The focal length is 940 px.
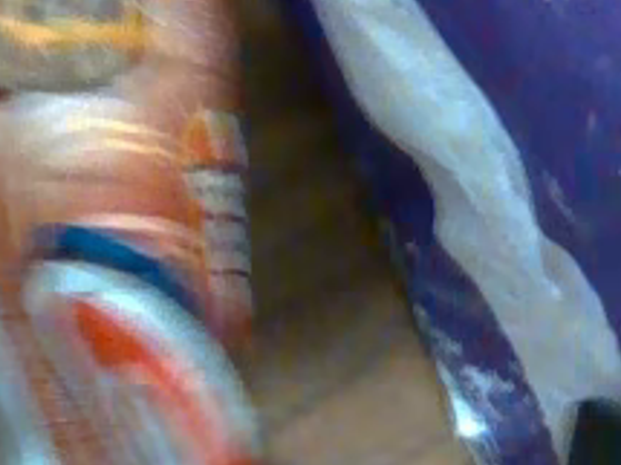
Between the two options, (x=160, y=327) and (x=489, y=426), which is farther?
(x=489, y=426)

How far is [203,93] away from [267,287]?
0.04 m

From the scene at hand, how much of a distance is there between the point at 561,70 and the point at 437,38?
0.01 metres

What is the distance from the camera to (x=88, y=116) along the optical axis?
77mm

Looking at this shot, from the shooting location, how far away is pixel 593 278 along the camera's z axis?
9.0 cm

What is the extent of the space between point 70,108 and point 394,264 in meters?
0.06

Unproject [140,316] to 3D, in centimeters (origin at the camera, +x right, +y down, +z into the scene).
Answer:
(-1.4, 0.7, 7.7)

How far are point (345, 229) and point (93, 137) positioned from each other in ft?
0.18

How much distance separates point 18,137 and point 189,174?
0.01 meters

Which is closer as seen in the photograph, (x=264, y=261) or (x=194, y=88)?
(x=194, y=88)

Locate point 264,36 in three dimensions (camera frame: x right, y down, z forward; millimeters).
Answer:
(-6, -25, 121)

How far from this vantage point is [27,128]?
77 millimetres

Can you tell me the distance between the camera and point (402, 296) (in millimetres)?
130

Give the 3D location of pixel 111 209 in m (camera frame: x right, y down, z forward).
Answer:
(-0.017, -0.002, 0.077)

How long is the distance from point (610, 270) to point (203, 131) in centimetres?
3.8

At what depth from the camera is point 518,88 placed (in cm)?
8.4

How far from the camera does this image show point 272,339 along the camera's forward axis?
0.402 ft

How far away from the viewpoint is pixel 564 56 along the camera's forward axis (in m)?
0.08

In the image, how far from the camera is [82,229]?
0.251ft

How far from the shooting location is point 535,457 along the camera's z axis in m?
0.12
